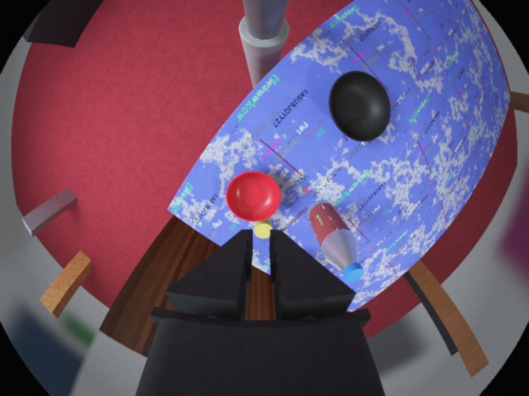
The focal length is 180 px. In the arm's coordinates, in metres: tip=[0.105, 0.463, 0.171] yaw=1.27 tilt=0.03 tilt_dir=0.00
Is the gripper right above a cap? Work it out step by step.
Cap: at (263, 228)
Where the gripper would land: (260, 161)
Error right in the image ≈ 0.007 m
Error up in the image ≈ -0.139 m
Image right, in the arm's axes = (cos(yaw), sin(yaw)) = (cos(1.27), sin(1.27)) = (0.296, 0.955)
Image up, in the arm's axes = (-sin(yaw), cos(yaw)) = (-0.955, 0.296)
Move = error right × image right + error up × image up = 0.007 × (0.296, 0.955) + (-0.139) × (-0.955, 0.296) = (0.135, -0.034) m
Target = tip + move = (0.105, 0.463) + (0.135, -0.034) = (0.240, 0.429) m
Length of the move = √(0.135² + (-0.034)²) = 0.139 m
Lined up (within 0.02 m)? 0.139 ≥ 0.02, so no
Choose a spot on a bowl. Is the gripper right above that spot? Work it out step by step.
Bowl: at (253, 196)
Where the gripper would land: (260, 161)
Error right in the image ≈ -0.015 m
Error up in the image ≈ -0.074 m
Image right, in the arm's axes = (cos(yaw), sin(yaw)) = (cos(1.27), sin(1.27)) = (0.296, 0.955)
Image up, in the arm's axes = (-sin(yaw), cos(yaw)) = (-0.955, 0.296)
Move = error right × image right + error up × image up = -0.015 × (0.296, 0.955) + (-0.074) × (-0.955, 0.296) = (0.066, -0.036) m
Target = tip + move = (0.105, 0.463) + (0.066, -0.036) = (0.171, 0.427) m
Length of the move = √(0.066² + (-0.036)²) = 0.075 m
Lined up (within 0.02 m)? 0.075 ≥ 0.02, so no
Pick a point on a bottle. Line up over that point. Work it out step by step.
Bottle: at (335, 239)
Where the gripper would land: (260, 161)
Error right in the image ≈ 0.117 m
Error up in the image ≈ -0.087 m
Image right, in the arm's axes = (cos(yaw), sin(yaw)) = (cos(1.27), sin(1.27)) = (0.296, 0.955)
Image up, in the arm's axes = (-sin(yaw), cos(yaw)) = (-0.955, 0.296)
Move = error right × image right + error up × image up = 0.117 × (0.296, 0.955) + (-0.087) × (-0.955, 0.296) = (0.118, 0.086) m
Target = tip + move = (0.105, 0.463) + (0.118, 0.086) = (0.223, 0.549) m
Length of the move = √(0.118² + 0.086²) = 0.146 m
Lined up before the move (within 0.02 m)? 0.146 ≥ 0.02, so no
